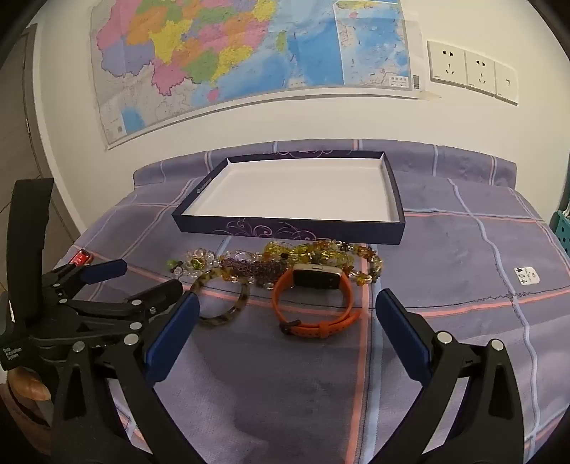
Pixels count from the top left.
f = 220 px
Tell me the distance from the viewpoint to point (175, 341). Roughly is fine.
about 8 cm
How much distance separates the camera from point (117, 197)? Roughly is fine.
about 71 cm
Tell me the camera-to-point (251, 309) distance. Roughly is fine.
about 18 cm
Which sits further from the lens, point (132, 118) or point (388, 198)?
point (132, 118)
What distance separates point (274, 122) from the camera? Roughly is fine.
about 42 cm
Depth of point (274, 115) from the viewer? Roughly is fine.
about 41 cm
